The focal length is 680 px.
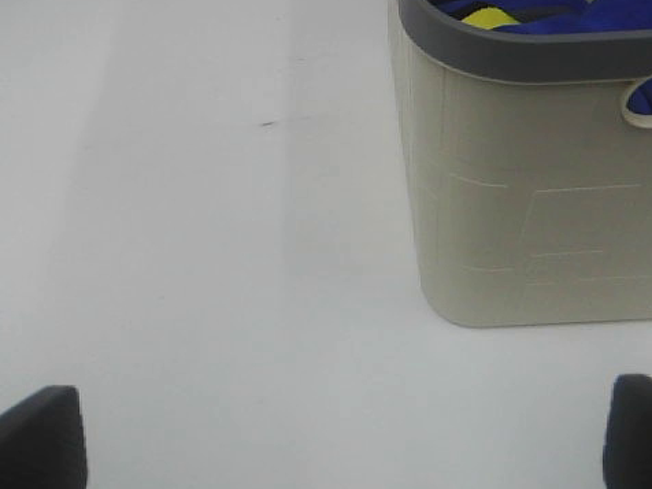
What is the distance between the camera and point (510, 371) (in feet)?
1.307

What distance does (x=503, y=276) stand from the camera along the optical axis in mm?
368

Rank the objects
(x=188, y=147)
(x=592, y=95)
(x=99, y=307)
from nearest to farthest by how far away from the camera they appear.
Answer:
1. (x=592, y=95)
2. (x=99, y=307)
3. (x=188, y=147)

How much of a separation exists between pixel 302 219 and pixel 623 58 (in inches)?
10.72

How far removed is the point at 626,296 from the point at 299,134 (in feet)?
0.893

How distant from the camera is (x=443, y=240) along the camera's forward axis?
0.360 meters

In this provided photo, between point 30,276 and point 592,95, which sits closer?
point 592,95

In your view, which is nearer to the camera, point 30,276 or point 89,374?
point 89,374

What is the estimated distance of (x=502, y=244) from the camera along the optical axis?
1.133 ft

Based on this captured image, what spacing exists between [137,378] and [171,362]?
21 millimetres

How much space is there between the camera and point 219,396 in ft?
1.309

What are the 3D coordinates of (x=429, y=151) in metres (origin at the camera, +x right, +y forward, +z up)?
(0.049, 0.322, 0.044)

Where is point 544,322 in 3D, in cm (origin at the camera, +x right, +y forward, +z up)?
(13.2, 41.0, -4.7)

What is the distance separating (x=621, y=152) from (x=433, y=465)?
187 millimetres

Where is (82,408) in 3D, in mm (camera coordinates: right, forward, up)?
(-140, 400, -95)

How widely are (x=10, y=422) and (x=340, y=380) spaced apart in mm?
310

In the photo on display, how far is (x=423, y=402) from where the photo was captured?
1.276 ft

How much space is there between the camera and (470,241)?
347mm

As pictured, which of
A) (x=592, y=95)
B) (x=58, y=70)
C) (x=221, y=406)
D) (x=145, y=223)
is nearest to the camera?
(x=592, y=95)

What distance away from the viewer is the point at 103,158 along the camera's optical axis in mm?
537

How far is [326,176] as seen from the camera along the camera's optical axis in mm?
512

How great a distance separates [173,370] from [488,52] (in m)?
0.265

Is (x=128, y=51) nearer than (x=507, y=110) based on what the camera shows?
No
